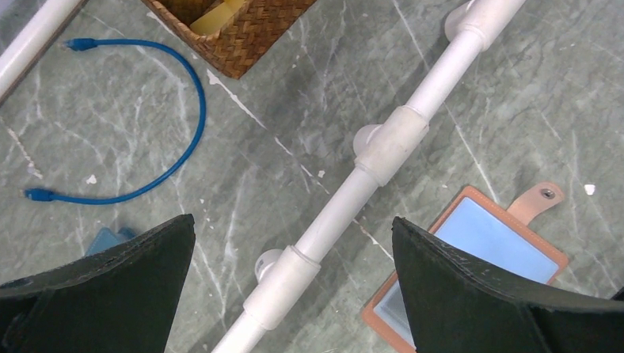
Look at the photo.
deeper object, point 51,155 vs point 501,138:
Point 51,155
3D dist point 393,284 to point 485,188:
125 mm
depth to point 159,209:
360 mm
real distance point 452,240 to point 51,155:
446 mm
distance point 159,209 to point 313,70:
221 mm
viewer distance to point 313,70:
365 mm
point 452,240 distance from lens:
311 mm
